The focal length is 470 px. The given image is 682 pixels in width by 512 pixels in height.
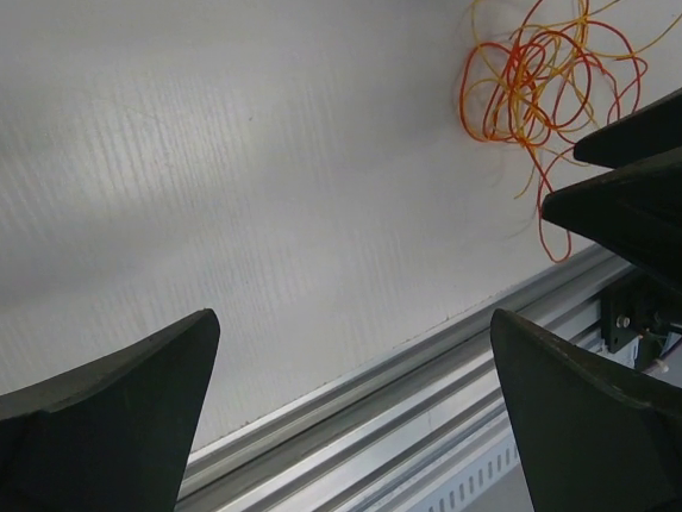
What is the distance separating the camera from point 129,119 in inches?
7.78

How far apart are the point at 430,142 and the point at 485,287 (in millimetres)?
119

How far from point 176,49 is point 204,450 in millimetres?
194

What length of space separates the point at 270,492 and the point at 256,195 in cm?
17.1

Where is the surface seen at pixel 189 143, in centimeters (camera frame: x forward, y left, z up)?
(21.2, 6.8, 5.0)

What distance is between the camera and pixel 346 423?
11.51 inches

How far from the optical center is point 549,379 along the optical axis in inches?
4.01

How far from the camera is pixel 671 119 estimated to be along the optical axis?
0.722 ft

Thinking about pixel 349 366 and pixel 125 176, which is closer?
pixel 125 176

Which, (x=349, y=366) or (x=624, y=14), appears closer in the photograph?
(x=349, y=366)

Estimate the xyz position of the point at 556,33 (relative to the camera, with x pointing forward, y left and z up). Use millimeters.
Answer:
(324, -152, 156)

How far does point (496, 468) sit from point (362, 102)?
1.044ft

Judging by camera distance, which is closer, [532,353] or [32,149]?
[532,353]

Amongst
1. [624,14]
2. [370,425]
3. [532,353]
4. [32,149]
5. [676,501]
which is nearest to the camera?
[676,501]

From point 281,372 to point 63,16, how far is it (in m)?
0.19

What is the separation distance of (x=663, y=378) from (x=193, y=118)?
602 millimetres

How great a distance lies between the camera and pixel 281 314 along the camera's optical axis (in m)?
0.25

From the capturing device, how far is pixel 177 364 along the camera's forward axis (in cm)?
11.8

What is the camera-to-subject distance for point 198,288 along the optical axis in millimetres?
226

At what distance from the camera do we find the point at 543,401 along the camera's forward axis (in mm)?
105

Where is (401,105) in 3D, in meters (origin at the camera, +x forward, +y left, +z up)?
(0.270, -0.035, 0.087)

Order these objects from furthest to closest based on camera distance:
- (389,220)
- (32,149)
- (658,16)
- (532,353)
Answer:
(658,16), (389,220), (32,149), (532,353)

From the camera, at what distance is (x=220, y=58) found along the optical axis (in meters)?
0.21
